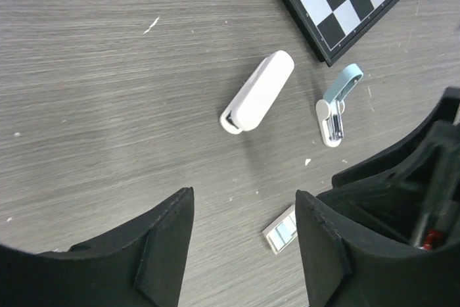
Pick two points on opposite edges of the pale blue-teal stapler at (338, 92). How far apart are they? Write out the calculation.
Physical size ≈ 10.1 cm
Edge pixels: (323, 140), (347, 66)
Size in pixels = √((347 - 323)² + (140 - 66)²) = 78 px
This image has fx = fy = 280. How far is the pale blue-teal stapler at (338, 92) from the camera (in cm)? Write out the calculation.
Distance = focal length × physical size / size in pixels = 280 × 10.1 / 78 = 36.3 cm
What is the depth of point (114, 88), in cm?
27.3
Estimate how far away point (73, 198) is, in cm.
26.0
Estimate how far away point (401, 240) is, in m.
0.20
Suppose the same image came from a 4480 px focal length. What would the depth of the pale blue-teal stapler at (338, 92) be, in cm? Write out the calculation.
Distance = focal length × physical size / size in pixels = 4480 × 10.1 / 78 = 580.1 cm
